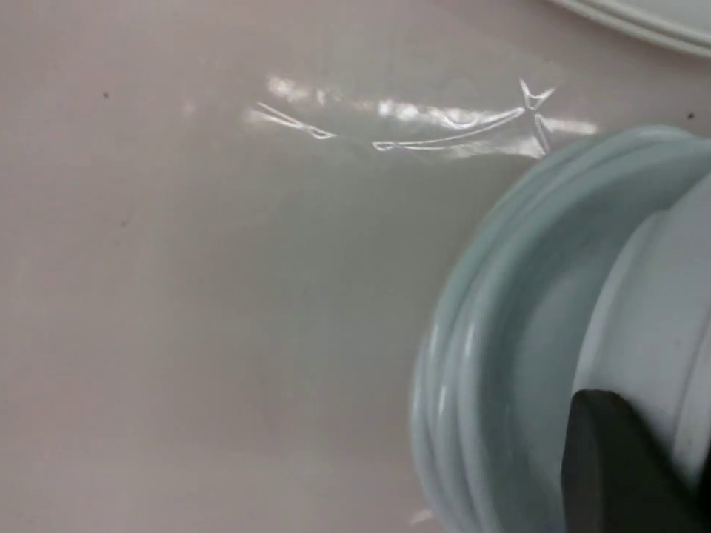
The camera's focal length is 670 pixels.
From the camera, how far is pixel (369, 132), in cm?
17.9 cm

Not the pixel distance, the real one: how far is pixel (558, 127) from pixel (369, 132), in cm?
5.9 cm

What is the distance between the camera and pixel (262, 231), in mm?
174 mm

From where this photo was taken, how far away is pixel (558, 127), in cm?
19.6 cm

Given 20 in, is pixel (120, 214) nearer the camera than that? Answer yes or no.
Yes

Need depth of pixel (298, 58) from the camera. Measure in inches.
6.9 in

